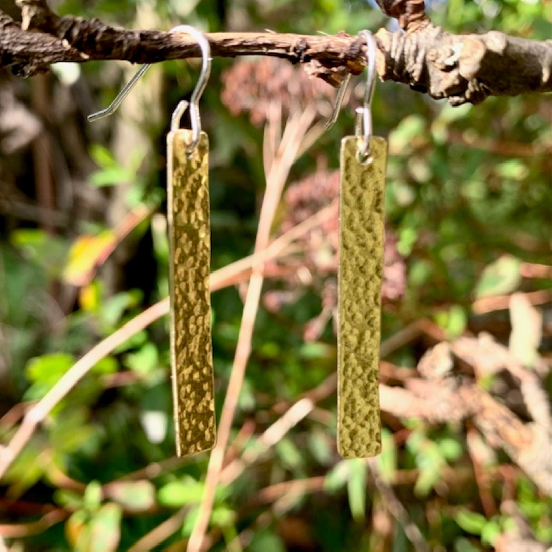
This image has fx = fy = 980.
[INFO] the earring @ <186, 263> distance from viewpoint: 13.2 centimetres.
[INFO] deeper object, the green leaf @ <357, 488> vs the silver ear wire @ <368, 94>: The green leaf.
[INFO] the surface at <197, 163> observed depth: 12.9 centimetres.
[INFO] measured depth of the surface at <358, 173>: 13.2 centimetres.
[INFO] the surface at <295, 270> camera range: 21.8 centimetres.
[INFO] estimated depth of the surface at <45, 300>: 27.7 centimetres.
